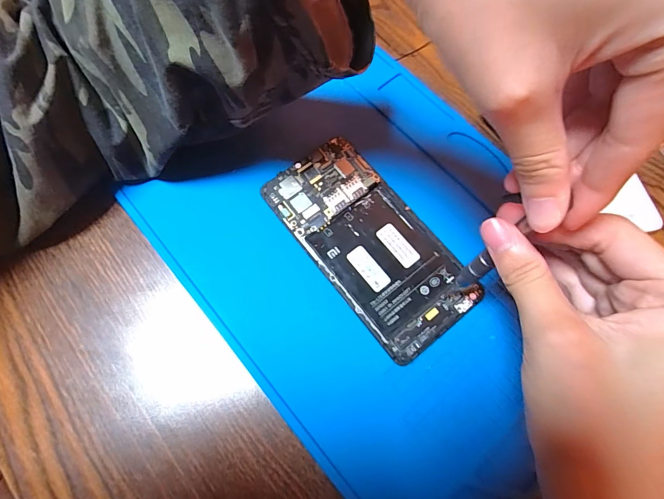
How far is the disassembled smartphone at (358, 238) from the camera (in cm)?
24.5
